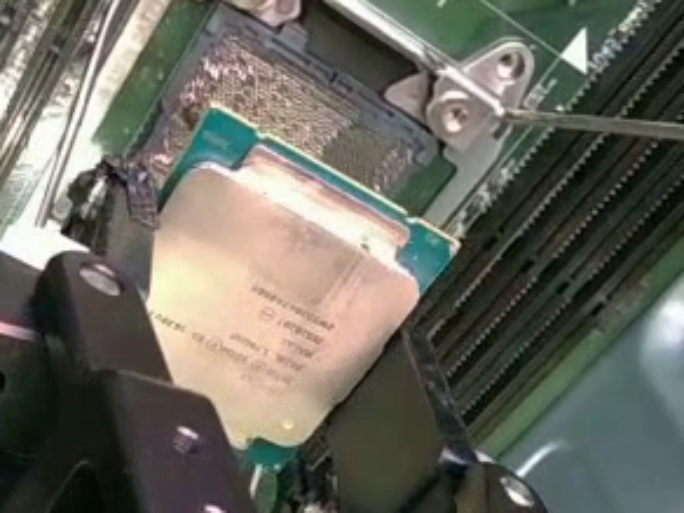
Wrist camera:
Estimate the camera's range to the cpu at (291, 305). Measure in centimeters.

About 15 cm from the camera.

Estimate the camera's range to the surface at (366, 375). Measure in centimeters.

About 16 cm from the camera.

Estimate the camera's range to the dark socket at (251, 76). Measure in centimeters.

About 18 cm from the camera.

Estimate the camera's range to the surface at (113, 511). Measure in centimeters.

About 8 cm from the camera.

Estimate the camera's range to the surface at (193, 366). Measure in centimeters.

About 15 cm from the camera.

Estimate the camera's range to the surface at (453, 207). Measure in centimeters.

About 20 cm from the camera.

